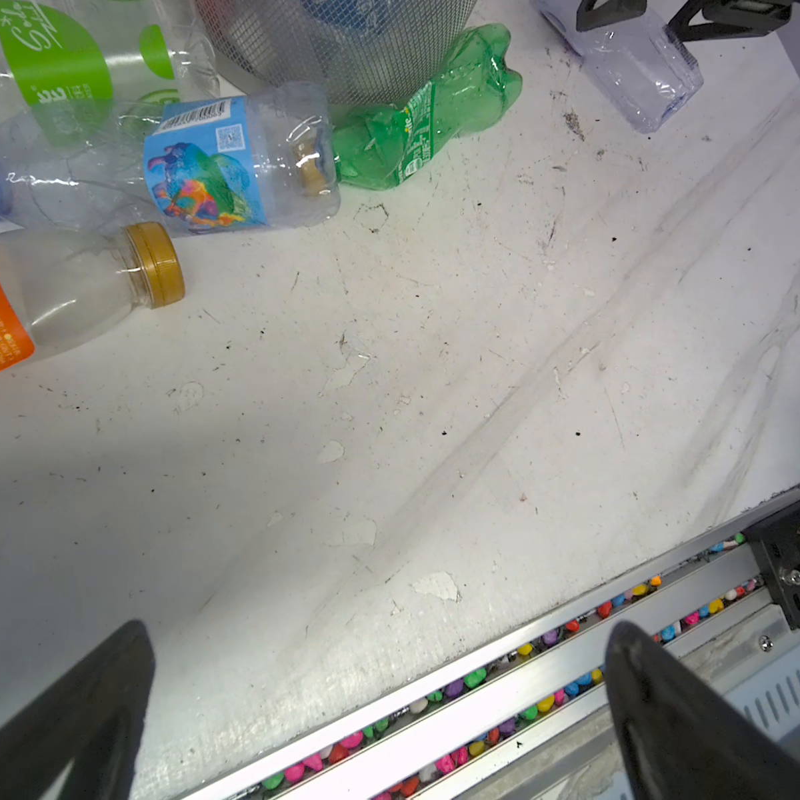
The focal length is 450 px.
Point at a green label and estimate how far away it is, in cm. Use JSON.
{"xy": [51, 48], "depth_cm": 21.7}
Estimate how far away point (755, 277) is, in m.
0.407
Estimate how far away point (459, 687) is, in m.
0.257
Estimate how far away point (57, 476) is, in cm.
22.7
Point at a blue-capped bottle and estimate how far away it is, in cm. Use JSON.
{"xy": [233, 159], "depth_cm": 20.4}
